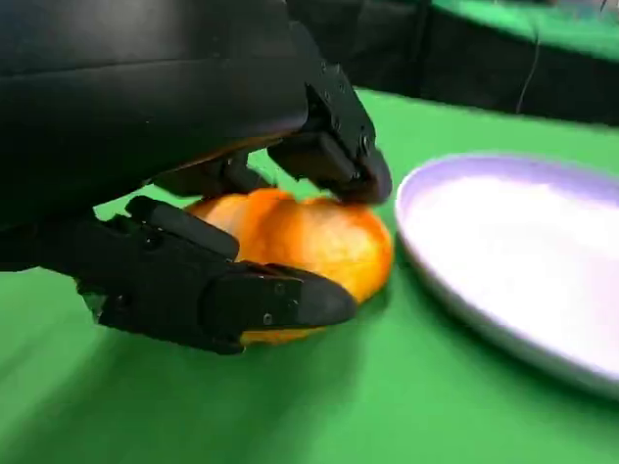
### What distance is the orange-and-cream bread roll at [310, 241] from the camera at? Use inches. Tell me briefly. Answer 'N/A' if you can't see it.
Depth: 5.7 inches.

